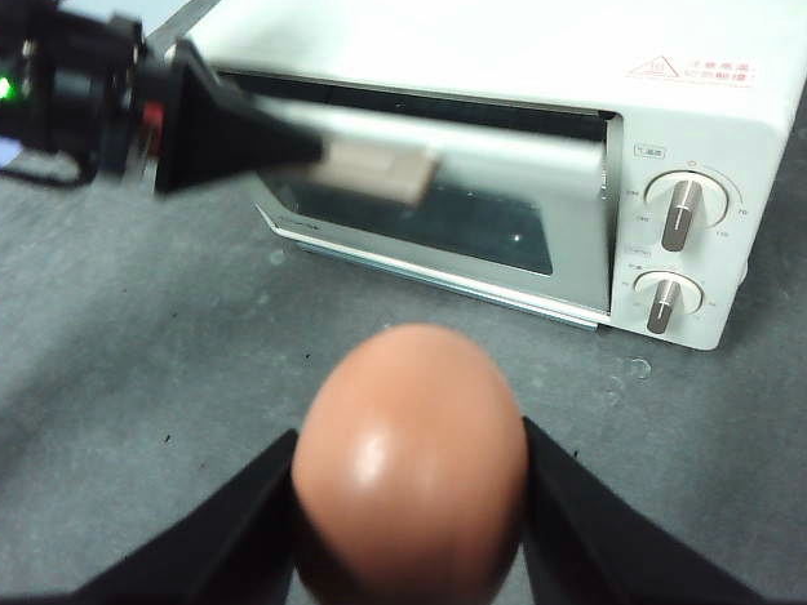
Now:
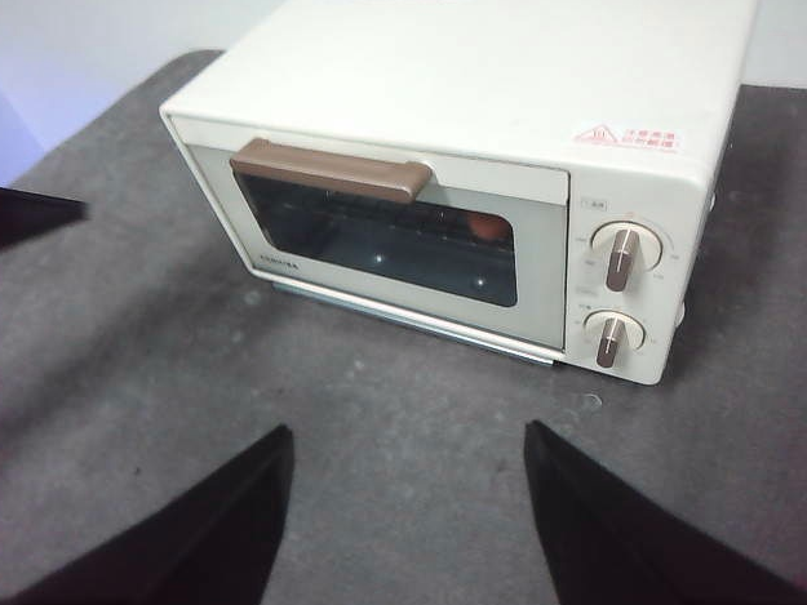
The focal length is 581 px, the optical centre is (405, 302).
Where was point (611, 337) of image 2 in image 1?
[665, 301]
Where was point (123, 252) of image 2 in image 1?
[146, 210]
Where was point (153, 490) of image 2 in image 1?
[182, 457]
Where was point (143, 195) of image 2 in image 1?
hidden
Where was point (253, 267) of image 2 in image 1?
[276, 227]
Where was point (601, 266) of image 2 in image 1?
[655, 222]
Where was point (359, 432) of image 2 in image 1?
hidden
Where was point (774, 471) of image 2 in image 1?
out of view
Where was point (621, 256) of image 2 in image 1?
[681, 211]
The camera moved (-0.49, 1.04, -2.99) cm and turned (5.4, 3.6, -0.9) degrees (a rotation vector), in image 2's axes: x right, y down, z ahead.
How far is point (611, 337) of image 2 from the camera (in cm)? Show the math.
Match in image 1: (665, 301)
Lens distortion: small
With the camera's turn undone = (665, 301) rotated by (-5.4, -3.6, 0.9) degrees = (623, 359)
Shift in y = 359 - 337 = 22 px
Pixels from centre = 359 - 302 = 57 px
Depth = (focal length * move down - pixels from centre * move ahead) / shift = (581 * 1.04 - 57 * (-2.99)) / 22 = (604.24 - (-170.43)) / 22 = 774.67 / 22 = 35.2 cm
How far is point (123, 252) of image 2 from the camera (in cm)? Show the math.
Match in image 1: (146, 210)
Lens distortion: small
With the camera's turn undone = (146, 210) rotated by (-5.4, -3.6, 0.9) degrees = (105, 259)
Shift in x = 105 - 123 = -18 px
Pixels from centre = 105 - 405 = -300 px
Depth = (focal length * move right - pixels from centre * move ahead) / shift = (581 * (-0.49) - (-300) * (-2.99)) / (-18) = (-284.69 - 897) / (-18) = -1181.69 / (-18) = 65.6 cm
